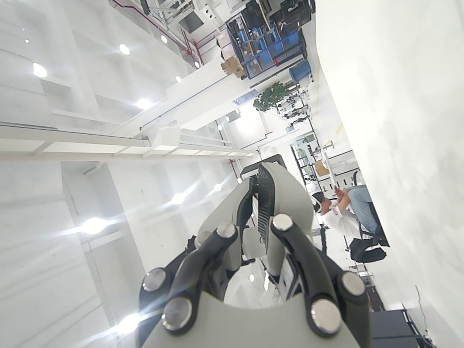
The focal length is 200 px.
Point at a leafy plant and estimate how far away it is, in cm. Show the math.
Position in the image: (276, 92)
Opposite edges: (257, 110), (283, 85)
Size in the image = sqrt((283 - 257)^2 + (110 - 85)^2) = 36 px
Physical size ≈ 100.4 cm
Depth = focal length * physical size / size in the image = 200 * 100.4 / 36 = 557.8 cm
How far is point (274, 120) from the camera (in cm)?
652.9
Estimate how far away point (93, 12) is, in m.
4.372
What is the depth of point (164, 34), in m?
5.746
